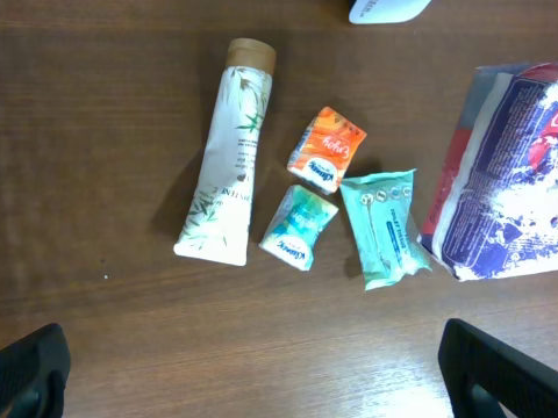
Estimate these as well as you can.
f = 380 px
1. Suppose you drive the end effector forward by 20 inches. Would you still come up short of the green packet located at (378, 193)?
No
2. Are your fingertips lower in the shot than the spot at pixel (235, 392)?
No
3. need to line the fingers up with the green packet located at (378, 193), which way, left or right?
right
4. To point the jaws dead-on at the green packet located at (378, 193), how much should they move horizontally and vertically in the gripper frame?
4.9 inches to the right, 3.2 inches down
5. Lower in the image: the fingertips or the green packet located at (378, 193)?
The fingertips
